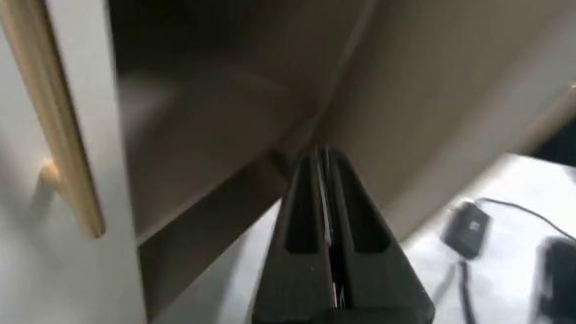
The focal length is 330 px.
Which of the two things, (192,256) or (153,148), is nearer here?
(153,148)

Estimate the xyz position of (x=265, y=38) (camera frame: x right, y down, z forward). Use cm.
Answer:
(-3.8, -21.4, 56.3)

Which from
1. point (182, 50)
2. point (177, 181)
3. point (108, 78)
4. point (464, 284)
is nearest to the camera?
point (108, 78)

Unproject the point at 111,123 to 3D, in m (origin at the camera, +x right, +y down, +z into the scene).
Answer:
(-0.096, -0.021, 0.178)

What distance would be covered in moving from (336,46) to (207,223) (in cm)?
41.8

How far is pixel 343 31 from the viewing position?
1.545 feet

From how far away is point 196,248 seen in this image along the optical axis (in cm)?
62.1

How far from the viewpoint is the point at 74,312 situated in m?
0.264

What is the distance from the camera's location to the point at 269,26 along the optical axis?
1.792ft

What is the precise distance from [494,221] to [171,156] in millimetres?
1127

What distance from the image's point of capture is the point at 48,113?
0.117 meters

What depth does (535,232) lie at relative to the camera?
1137 millimetres

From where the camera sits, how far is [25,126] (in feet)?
0.450

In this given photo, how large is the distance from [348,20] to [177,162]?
0.307m

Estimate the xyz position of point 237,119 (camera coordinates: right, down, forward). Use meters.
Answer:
(-0.075, -0.065, 0.494)

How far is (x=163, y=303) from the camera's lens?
0.542 metres

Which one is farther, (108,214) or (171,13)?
(171,13)

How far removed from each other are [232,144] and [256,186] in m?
0.307

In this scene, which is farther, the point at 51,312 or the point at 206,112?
the point at 206,112

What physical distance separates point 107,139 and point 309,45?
1.314 ft

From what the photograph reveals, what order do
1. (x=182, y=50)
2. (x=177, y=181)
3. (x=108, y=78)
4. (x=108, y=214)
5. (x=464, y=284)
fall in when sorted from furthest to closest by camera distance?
1. (x=464, y=284)
2. (x=182, y=50)
3. (x=177, y=181)
4. (x=108, y=214)
5. (x=108, y=78)

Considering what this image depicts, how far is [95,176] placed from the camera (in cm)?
19.1

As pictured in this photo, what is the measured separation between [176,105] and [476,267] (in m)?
0.954
